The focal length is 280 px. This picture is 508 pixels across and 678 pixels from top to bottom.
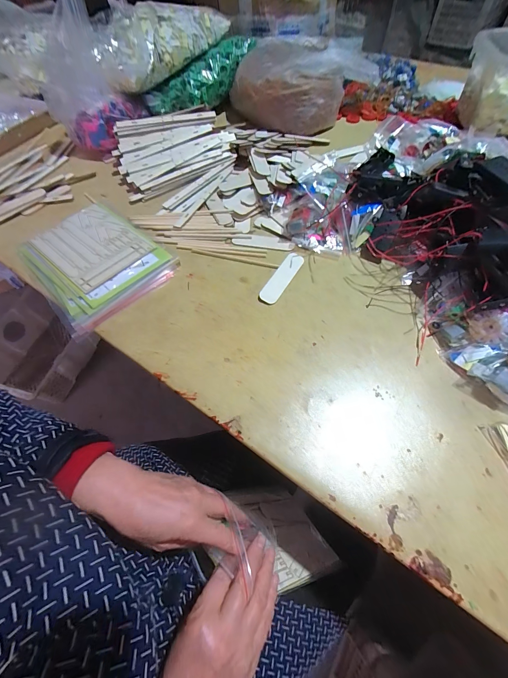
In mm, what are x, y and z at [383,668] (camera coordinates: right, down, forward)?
(257, 654, 549)

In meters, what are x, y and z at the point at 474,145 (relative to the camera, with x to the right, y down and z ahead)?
(0.367, -0.321, 0.460)

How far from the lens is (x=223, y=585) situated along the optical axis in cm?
27.7

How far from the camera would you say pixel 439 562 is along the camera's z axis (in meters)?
0.239

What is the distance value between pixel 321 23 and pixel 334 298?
2.873 ft

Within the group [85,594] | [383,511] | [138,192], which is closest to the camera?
[85,594]

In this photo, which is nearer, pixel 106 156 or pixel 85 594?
pixel 85 594

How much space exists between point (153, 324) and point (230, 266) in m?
0.149

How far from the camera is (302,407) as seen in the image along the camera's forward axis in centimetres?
31.7

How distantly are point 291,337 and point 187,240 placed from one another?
251 mm

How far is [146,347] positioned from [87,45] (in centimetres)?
62.7

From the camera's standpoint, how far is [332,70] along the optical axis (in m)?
0.612

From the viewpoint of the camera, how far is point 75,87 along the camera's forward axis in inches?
21.10

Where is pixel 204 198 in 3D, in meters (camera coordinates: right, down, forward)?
(-0.092, -0.265, 0.521)

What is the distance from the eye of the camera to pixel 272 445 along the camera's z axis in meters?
0.297

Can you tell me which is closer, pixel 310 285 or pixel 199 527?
pixel 199 527

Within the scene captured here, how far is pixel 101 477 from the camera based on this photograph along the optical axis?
285mm

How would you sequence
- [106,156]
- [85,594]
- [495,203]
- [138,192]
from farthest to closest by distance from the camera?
[106,156]
[138,192]
[495,203]
[85,594]

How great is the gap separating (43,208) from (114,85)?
11.71 inches

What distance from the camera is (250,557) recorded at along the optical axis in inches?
11.80

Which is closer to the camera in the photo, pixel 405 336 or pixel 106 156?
pixel 405 336

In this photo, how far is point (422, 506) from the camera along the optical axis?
10.25 inches

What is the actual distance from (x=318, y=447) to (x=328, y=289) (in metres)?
0.223
